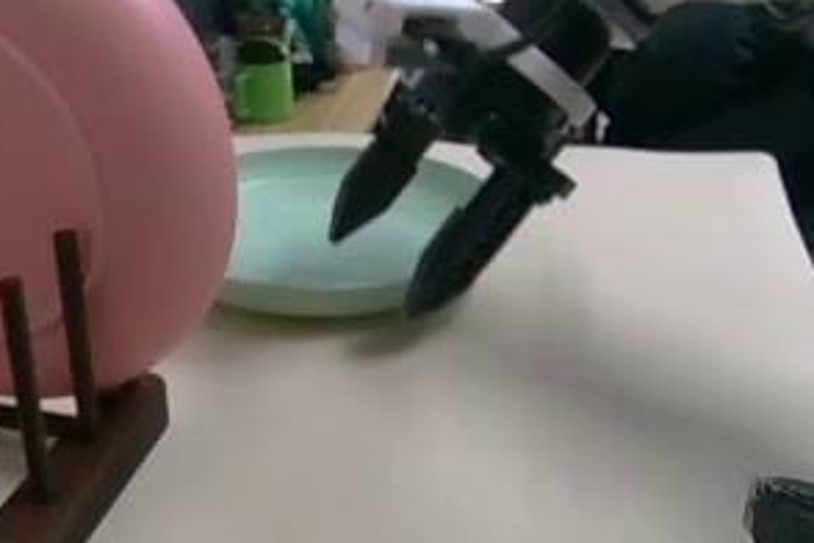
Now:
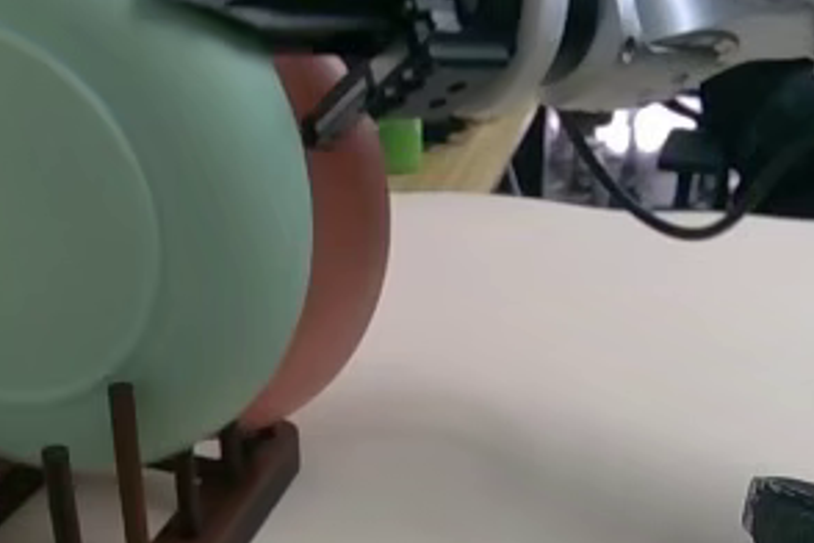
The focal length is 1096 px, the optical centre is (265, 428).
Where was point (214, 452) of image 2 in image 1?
[69, 408]
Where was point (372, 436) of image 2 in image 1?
[243, 382]
